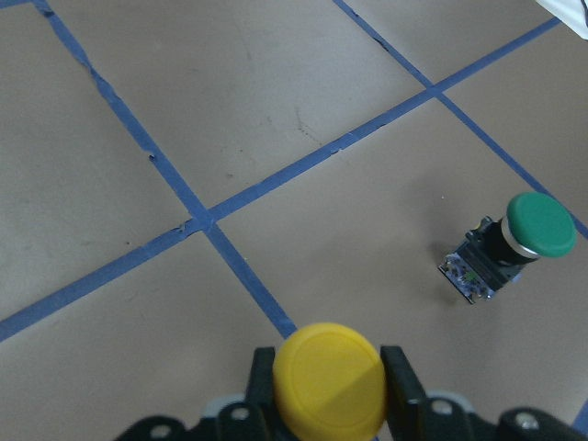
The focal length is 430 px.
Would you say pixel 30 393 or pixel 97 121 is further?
pixel 97 121

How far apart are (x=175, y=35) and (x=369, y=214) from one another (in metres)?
0.214

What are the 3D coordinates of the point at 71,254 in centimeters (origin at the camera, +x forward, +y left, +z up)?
(24.3, 12.8, -1.9)

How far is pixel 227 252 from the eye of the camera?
264 mm

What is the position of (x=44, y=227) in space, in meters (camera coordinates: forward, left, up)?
(0.248, 0.146, -0.004)

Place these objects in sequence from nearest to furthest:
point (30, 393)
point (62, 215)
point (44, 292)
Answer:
point (30, 393) < point (44, 292) < point (62, 215)

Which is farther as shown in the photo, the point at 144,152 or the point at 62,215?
the point at 144,152

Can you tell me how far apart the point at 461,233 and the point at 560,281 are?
0.078 m

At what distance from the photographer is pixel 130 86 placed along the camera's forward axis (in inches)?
12.24

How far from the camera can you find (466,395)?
0.821ft

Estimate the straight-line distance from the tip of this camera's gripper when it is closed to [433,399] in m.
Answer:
0.051

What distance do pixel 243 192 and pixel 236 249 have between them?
0.043 meters

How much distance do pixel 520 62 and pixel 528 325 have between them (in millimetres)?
283

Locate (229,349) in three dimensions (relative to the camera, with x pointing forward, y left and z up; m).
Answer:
(0.236, 0.037, -0.071)

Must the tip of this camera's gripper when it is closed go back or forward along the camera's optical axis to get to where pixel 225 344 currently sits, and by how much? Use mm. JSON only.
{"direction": "forward", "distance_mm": 77}

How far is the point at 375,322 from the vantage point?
26.1 centimetres

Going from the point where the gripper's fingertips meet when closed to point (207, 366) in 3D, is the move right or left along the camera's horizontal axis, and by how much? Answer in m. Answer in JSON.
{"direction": "left", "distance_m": 0.059}

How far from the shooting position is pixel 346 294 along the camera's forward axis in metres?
0.267

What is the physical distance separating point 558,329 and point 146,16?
1.272 feet

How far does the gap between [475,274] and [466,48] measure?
26.4cm

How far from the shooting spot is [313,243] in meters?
0.279

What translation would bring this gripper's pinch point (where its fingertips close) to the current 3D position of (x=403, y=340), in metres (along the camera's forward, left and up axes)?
(0.099, -0.054, -0.015)

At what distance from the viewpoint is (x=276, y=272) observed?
0.264 m

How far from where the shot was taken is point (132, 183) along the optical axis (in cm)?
27.3

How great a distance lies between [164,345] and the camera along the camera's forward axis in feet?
0.754

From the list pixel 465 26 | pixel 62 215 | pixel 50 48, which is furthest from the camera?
pixel 465 26
